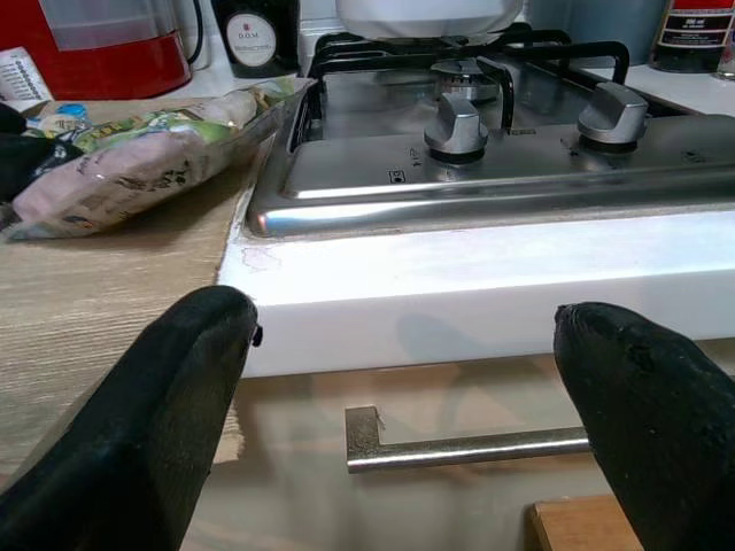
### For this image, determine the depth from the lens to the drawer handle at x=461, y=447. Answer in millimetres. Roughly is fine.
208 millimeters

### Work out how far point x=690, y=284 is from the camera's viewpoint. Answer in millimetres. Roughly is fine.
168 millimeters

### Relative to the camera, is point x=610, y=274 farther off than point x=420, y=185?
no

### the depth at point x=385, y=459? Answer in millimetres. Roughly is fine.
207 millimeters

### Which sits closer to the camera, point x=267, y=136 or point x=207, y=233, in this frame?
point x=207, y=233

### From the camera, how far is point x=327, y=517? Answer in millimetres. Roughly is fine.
274 millimeters

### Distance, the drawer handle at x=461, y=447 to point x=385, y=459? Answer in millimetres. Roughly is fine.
35 millimeters

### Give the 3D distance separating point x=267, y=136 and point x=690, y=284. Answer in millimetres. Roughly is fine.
216 millimeters

